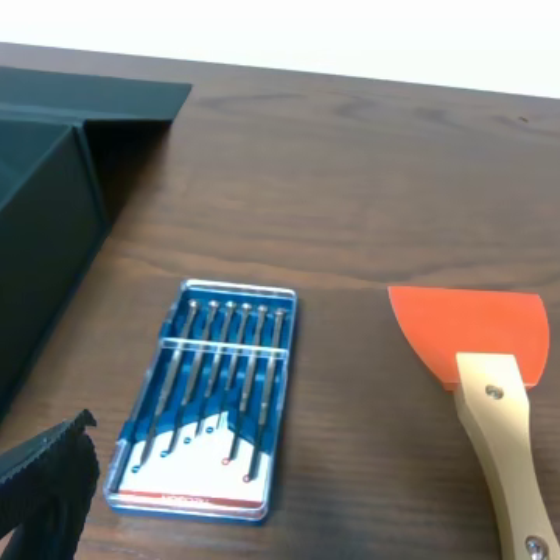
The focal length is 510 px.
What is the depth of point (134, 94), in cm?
50.0
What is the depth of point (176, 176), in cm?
40.7
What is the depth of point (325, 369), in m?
0.28
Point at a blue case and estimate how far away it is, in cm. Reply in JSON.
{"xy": [209, 395], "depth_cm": 26.3}
